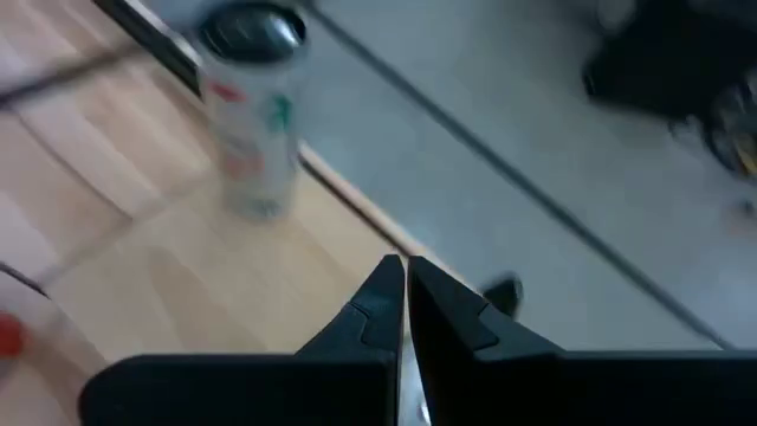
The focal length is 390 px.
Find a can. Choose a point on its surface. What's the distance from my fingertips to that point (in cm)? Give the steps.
Where the fingertips would meet: at (414, 276), depth ≈ 10.9 cm
Can: at (251, 34), depth ≈ 18.8 cm
Forward = object depth - fingertip depth = 18.8 - 10.9 = 7.9 cm
Right of the fingertips ≈ -7.3 cm
Down from the fingertips ≈ -10.5 cm
Straight-line distance = √(forward² + right² + down²) = √(7.9² + (-7.3)² + (-10.5)²) = 15.0 cm
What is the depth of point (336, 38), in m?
1.756
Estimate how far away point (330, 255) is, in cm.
30.8
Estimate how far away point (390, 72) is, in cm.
173.2
